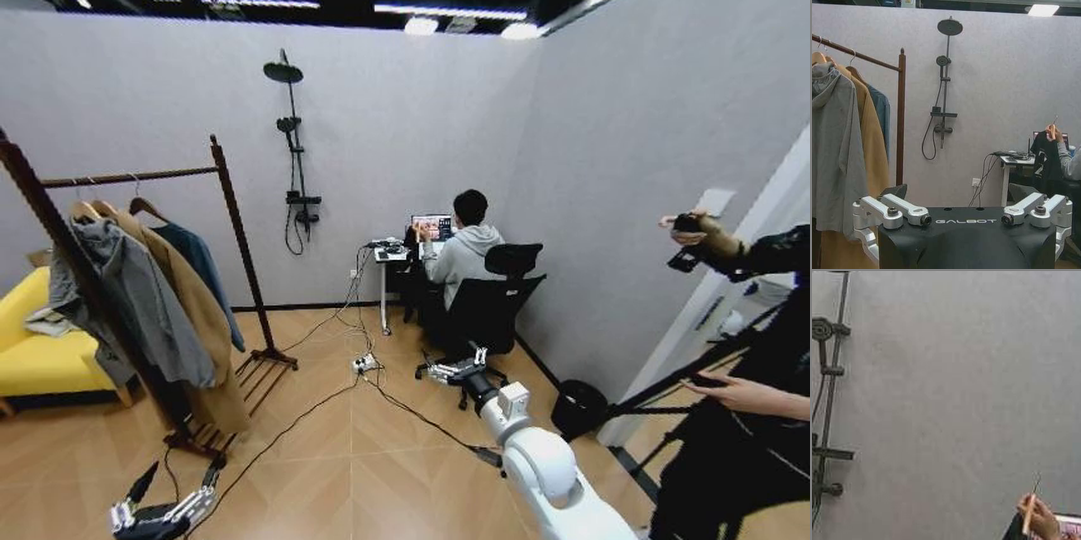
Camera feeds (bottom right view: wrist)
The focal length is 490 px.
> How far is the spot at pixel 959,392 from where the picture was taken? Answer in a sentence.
The camera is separated from the spot at pixel 959,392 by 209.3 cm.
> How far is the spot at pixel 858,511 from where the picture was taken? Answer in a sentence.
The camera is separated from the spot at pixel 858,511 by 206.3 cm.
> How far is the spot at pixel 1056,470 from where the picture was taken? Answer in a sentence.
The camera is separated from the spot at pixel 1056,470 by 204.4 cm.
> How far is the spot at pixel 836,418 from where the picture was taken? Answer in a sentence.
The camera is separated from the spot at pixel 836,418 by 210.7 cm.
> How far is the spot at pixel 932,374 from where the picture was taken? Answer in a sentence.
The camera is separated from the spot at pixel 932,374 by 210.6 cm.
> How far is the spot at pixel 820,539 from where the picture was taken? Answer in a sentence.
The camera is separated from the spot at pixel 820,539 by 205.7 cm.
